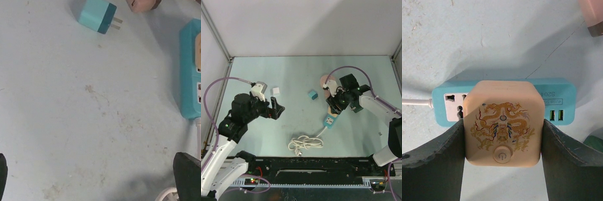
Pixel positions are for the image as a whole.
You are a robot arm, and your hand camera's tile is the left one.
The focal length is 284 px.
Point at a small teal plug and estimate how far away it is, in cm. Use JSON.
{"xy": [97, 14], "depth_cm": 39.9}
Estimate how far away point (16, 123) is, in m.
0.354
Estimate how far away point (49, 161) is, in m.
0.354
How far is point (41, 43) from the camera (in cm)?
39.3
